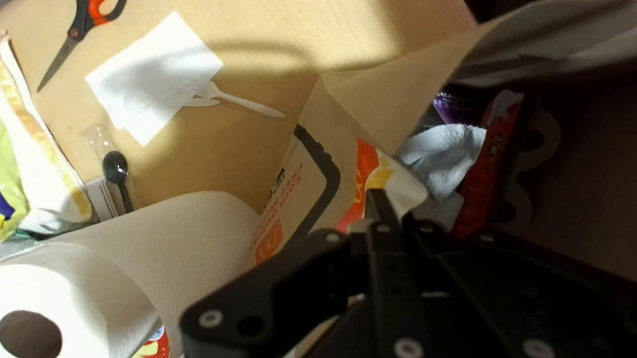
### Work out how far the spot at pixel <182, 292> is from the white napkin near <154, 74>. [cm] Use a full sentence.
Measured in 3D, the distance from the spot at pixel <182, 292> to the white napkin near <154, 74> is 36.6cm.

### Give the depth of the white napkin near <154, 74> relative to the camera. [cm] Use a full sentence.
The white napkin near <154, 74> appears at a camera distance of 51.8cm.

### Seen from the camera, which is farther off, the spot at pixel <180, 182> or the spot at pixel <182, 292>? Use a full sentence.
Ranking the spot at pixel <180, 182> and the spot at pixel <182, 292> by depth, the farther comes out as the spot at pixel <180, 182>.

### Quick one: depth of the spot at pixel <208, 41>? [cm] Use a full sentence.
The camera sees the spot at pixel <208, 41> at a depth of 50.6cm.

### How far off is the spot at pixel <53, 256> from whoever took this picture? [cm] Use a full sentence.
Measured from the camera, the spot at pixel <53, 256> is 24.1cm away.

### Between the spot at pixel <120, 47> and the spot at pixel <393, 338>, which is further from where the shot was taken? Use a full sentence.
Of the spot at pixel <393, 338> and the spot at pixel <120, 47>, the more remote from the camera is the spot at pixel <120, 47>.

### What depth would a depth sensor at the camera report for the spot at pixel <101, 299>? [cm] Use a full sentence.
The camera is separated from the spot at pixel <101, 299> by 24.2cm.

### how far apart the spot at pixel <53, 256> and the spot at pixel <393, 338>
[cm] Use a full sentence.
The distance of the spot at pixel <53, 256> from the spot at pixel <393, 338> is about 25.6cm.

